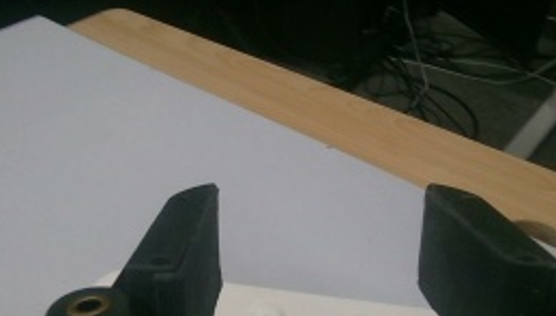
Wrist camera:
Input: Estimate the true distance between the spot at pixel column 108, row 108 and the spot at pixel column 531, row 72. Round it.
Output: 1.7 m
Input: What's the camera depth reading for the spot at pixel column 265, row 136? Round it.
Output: 0.4 m
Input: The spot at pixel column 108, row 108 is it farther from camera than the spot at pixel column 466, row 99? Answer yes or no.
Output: no
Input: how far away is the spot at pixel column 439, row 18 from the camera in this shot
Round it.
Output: 2.1 m
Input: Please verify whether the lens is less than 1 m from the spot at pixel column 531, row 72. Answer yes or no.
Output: no
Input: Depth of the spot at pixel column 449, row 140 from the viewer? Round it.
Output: 0.4 m
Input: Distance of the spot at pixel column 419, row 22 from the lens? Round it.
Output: 2.0 m
